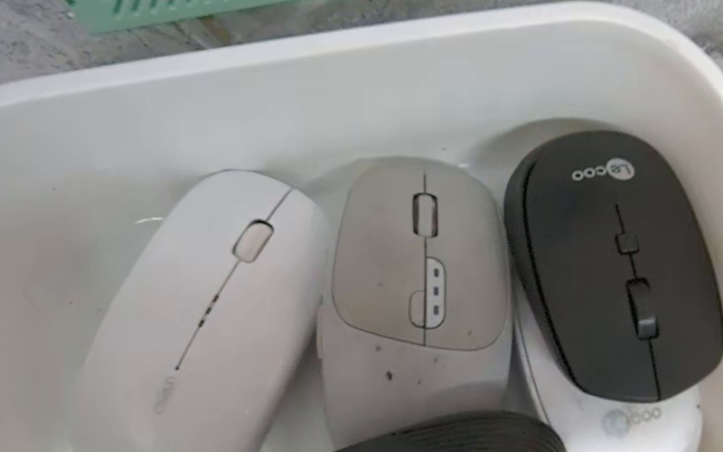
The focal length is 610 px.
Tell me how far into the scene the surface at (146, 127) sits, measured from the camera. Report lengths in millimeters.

192 mm.

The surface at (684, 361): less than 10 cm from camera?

No.

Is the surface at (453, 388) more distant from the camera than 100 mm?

Yes.

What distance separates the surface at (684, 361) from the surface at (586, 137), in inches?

3 in.

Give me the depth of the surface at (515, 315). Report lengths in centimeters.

20 cm.

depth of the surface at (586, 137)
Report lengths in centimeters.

20 cm.

